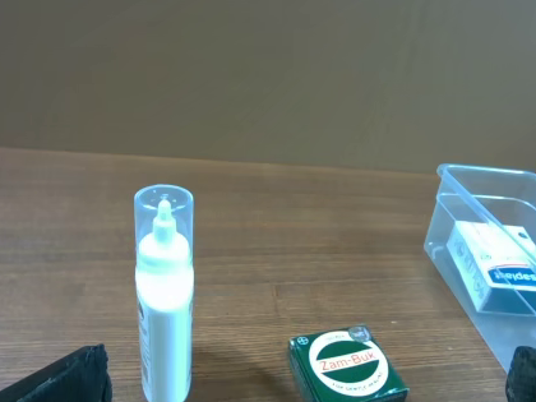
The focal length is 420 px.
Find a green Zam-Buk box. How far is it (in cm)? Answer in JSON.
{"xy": [354, 391], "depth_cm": 26.7}
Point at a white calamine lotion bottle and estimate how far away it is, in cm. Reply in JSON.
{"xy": [163, 202], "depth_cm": 20.5}
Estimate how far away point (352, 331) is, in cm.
31.1
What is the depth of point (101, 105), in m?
0.539
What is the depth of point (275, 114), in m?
0.589
